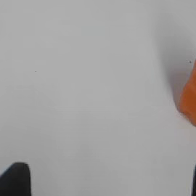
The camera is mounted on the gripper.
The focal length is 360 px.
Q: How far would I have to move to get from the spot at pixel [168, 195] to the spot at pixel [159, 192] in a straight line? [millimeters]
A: about 8 mm
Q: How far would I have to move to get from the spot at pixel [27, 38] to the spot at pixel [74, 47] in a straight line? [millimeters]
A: about 63 mm
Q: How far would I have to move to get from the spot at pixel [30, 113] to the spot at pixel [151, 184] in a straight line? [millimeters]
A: about 148 mm
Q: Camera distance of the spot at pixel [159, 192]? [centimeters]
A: about 33.2 cm
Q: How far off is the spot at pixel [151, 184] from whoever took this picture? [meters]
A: about 0.337 m
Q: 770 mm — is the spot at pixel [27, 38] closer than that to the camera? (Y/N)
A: Y
